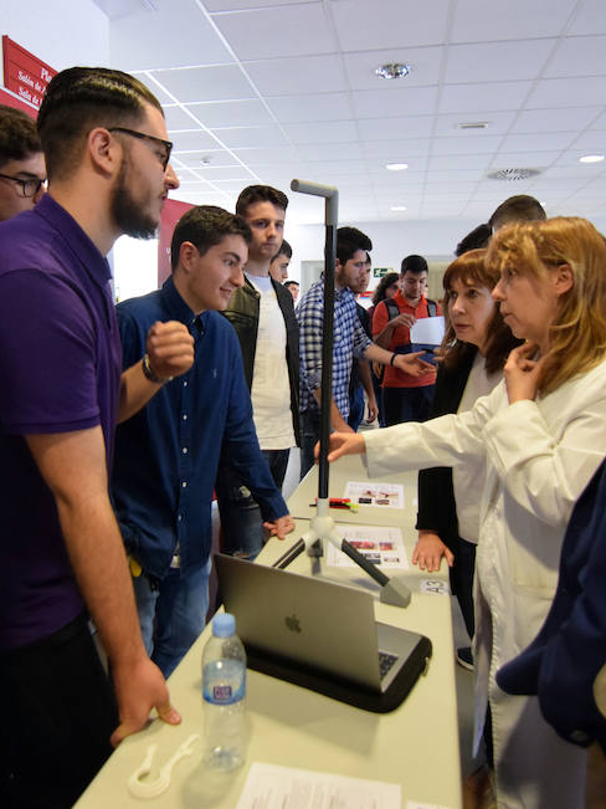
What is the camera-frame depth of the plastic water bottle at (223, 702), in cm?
78.4
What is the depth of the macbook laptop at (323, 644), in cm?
89.2
